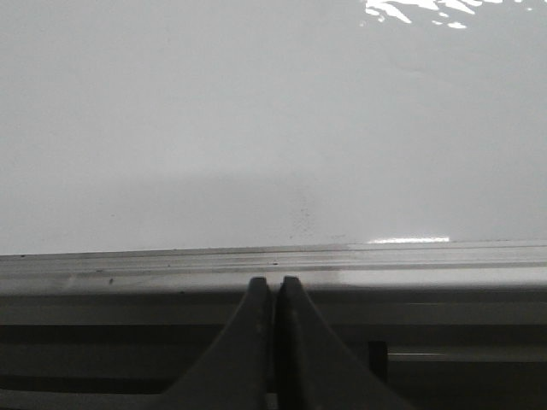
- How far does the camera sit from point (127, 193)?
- 0.214 m
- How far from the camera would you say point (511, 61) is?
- 0.190 m
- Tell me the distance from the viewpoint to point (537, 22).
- 0.190 m
